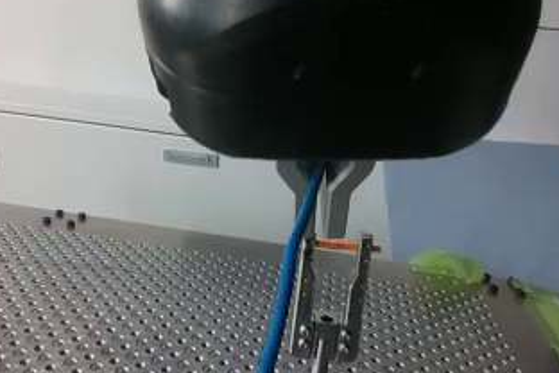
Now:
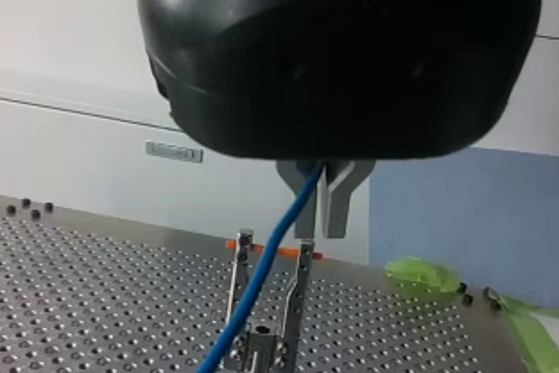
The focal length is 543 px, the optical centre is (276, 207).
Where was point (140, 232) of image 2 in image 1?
[172, 237]
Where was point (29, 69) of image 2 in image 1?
[43, 83]
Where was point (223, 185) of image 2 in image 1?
[240, 189]
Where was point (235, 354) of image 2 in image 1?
[302, 342]
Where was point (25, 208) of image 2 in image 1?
[60, 219]
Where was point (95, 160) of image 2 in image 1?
[114, 169]
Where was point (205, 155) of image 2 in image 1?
[220, 160]
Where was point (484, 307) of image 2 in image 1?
[510, 296]
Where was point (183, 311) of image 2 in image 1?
[224, 310]
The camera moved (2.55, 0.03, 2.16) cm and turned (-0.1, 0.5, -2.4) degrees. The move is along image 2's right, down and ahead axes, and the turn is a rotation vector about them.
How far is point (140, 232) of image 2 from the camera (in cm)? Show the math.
Same point in image 1: (172, 237)
Lens distortion: small
Corrected for the turn = (172, 237) rotated by (0.1, -0.5, 2.4) degrees = (166, 232)
Shift in x = 166 − 140 = 26 px
Pixels from centre = 166 − 276 = -110 px
Depth = (focal length × move right − pixels from centre × move ahead) ÷ shift = (543 × 2.55 − (-110) × 2.16) ÷ 26 = (1384.65 − (-237.6)) ÷ 26 = 1622.25 ÷ 26 = 62.4 cm
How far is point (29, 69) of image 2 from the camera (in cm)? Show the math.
Same point in image 1: (43, 83)
Lens distortion: small
Corrected for the turn = (43, 83) rotated by (0.1, -0.5, 2.4) degrees = (43, 72)
Shift in x = 43 − 29 = 14 px
Pixels from centre = 43 − 276 = -233 px
Depth = (focal length × move right − pixels from centre × move ahead) ÷ shift = (543 × 2.55 − (-233) × 2.16) ÷ 14 = (1384.65 − (-503.28)) ÷ 14 = 1887.93 ÷ 14 = 134.9 cm
